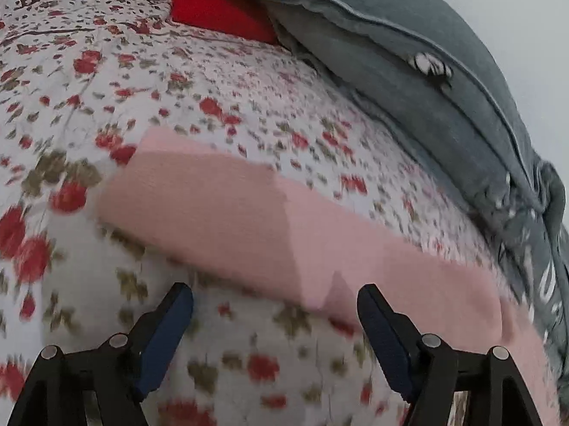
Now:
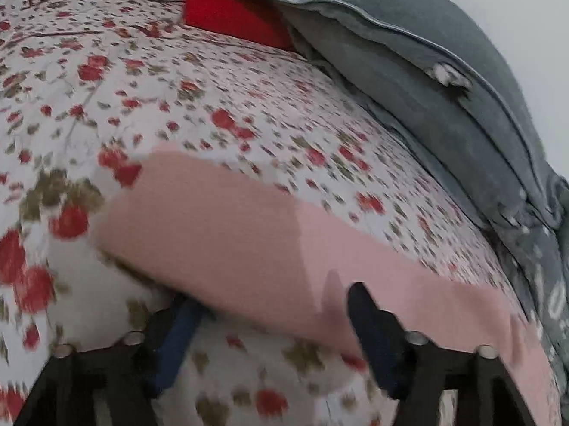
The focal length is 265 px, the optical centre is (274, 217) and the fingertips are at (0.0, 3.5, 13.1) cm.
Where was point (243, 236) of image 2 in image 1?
[231, 206]
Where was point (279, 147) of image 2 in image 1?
[265, 132]
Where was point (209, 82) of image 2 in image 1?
[197, 74]
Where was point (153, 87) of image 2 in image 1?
[144, 78]
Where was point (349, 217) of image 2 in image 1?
[333, 195]
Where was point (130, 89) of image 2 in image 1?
[123, 81]
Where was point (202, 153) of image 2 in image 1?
[191, 136]
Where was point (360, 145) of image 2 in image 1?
[344, 132]
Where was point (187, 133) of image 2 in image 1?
[177, 119]
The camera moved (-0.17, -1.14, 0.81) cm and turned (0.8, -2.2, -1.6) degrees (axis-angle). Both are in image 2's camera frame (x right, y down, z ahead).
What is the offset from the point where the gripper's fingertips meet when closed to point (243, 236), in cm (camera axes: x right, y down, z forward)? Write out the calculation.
In image 1: (231, 206)
Lens distortion: small
Corrected for the turn = (231, 206) rotated by (-0.8, 2.2, 1.6) degrees = (242, 209)
Parallax in y = 209 - 236 = -27 px
Pixels from centre = 209 - 217 = -8 px
Depth = (focal length * move down - pixels from centre * move ahead) / parallax = (265 * (-1.14) - (-8) * 0.81) / (-27) = (-302.1 - (-6.48)) / (-27) = -295.62 / (-27) = 10.9 cm
Right of the camera = (x - centre x) * depth / focal length = (243 - 274) * 10.9 / 265 = -1.3 cm
Down from the camera = (y - centre y) * depth / focal length = (236 - 217) * 10.9 / 265 = 0.8 cm
From the fingertips = (right, down, depth) - fingertips = (-1.3, 0.8, 10.9) - (0.0, 3.5, 13.1) = (-1.3, -2.7, -2.2) cm
Would the fingertips close on that exact spot? no
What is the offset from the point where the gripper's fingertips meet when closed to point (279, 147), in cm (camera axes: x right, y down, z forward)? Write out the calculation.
In image 1: (265, 132)
Lens distortion: too large to triangulate
Depth by eye: about 18.6 cm
Right of the camera = (x - centre x) * depth / focal length = (279 - 274) * 18.6 / 265 = 0.4 cm
Down from the camera = (y - centre y) * depth / focal length = (147 - 217) * 18.6 / 265 = -4.9 cm
From the fingertips = (right, down, depth) - fingertips = (0.4, -4.9, 18.6) - (0.0, 3.5, 13.1) = (0.4, -8.4, 5.5) cm
Would the fingertips close on that exact spot? no
